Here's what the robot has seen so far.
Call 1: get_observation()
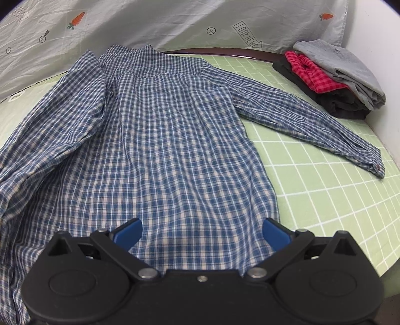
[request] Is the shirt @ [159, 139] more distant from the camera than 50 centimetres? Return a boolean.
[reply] False
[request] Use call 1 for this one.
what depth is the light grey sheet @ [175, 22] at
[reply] Looks like 41.8 centimetres.
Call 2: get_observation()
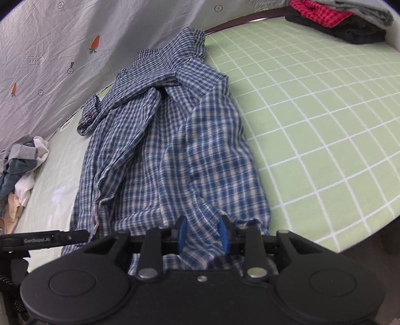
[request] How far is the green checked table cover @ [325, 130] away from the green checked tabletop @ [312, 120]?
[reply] approx 2.3 centimetres
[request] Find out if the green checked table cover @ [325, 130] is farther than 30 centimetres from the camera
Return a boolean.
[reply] False
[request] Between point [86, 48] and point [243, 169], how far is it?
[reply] They're about 68.9 centimetres apart.
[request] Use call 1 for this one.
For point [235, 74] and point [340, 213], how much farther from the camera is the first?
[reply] 20.6 centimetres more distance.
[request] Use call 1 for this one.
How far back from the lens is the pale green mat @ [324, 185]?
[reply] Around 23.0 centimetres.
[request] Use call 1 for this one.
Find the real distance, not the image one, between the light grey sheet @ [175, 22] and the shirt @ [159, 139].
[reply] About 44.3 centimetres.
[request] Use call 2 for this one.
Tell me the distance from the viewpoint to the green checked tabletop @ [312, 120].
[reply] The green checked tabletop @ [312, 120] sits about 20.4 centimetres away.
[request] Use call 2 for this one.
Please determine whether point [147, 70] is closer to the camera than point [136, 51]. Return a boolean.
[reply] True
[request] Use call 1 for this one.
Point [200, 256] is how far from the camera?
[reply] 16.0 centimetres, roughly.
